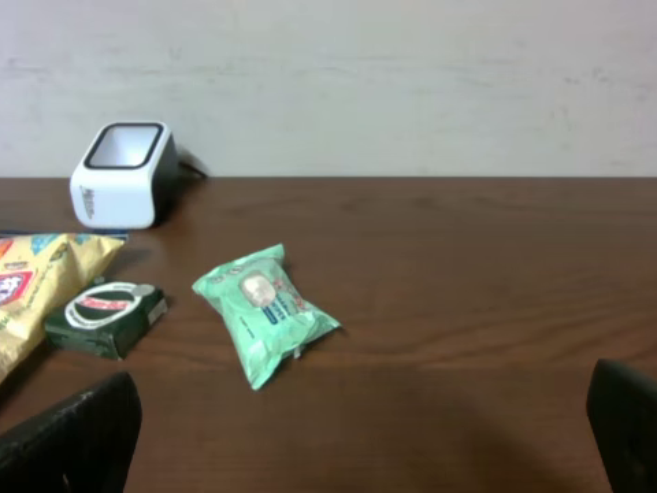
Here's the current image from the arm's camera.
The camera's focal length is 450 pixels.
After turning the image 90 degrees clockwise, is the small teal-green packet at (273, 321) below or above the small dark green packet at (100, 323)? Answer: Below
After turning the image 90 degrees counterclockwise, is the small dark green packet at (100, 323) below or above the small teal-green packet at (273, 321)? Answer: Below
